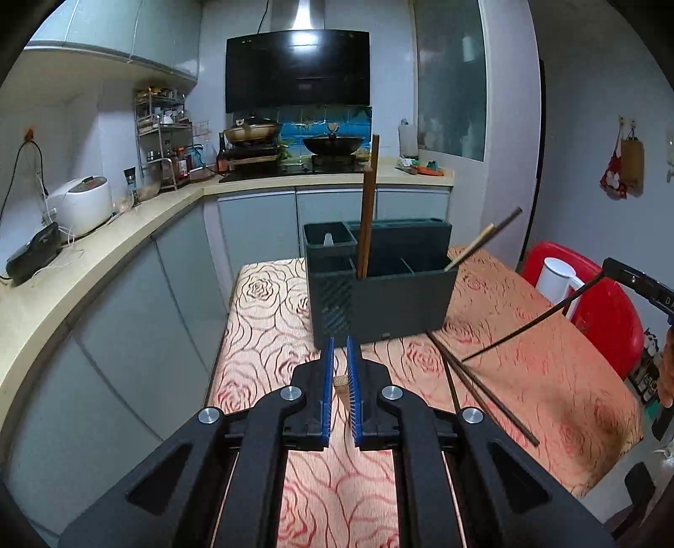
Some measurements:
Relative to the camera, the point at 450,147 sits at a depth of 110.7 centimeters.
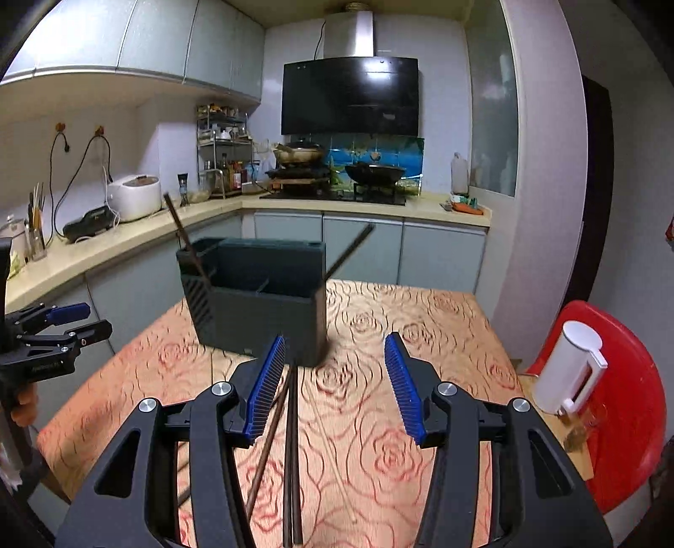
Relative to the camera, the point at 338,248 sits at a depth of 120.3 centimeters.
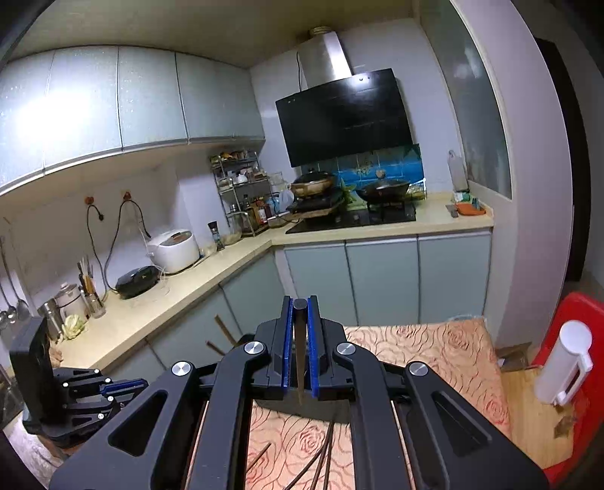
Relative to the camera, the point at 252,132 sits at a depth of 156.8 centimeters.
